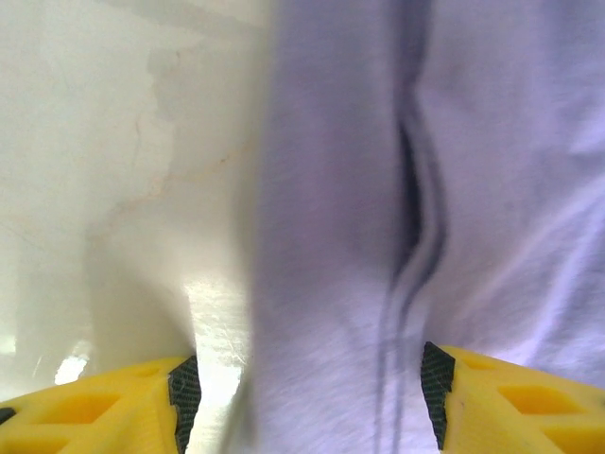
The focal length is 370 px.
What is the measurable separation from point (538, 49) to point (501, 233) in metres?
0.04

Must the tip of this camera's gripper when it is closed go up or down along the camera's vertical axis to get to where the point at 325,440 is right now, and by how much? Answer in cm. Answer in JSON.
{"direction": "down", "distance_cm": 2.3}

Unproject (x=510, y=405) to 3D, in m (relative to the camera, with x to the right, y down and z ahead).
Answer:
(0.035, 0.030, 0.063)

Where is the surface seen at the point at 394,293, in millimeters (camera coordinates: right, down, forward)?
(21, 16, 87)

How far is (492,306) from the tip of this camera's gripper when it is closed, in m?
0.05

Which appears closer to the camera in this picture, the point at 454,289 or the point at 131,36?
the point at 131,36

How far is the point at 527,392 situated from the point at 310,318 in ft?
0.15

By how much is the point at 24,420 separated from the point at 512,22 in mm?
115

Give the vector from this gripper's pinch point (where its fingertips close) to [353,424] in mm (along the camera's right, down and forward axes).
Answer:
(12, 18, 5)

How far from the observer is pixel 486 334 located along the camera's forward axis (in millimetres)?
96

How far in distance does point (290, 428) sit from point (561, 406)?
0.197 ft

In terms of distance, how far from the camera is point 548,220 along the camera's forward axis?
89 millimetres

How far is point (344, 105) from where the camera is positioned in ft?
0.24

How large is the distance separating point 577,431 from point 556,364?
0.05 m

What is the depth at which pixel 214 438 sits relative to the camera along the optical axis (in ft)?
0.32

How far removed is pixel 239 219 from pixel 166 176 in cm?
1.8

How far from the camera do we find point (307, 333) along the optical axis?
0.09m

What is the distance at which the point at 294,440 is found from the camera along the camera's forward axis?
96 millimetres

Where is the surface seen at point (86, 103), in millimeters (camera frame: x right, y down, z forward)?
(-41, -23, 69)

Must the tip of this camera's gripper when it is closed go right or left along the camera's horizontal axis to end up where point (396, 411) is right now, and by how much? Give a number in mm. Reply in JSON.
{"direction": "right", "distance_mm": 24}

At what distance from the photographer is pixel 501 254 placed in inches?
3.48

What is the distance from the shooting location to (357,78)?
0.236ft

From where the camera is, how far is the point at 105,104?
0.07 meters

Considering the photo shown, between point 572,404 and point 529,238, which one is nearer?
point 572,404

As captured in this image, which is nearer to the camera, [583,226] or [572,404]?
[572,404]
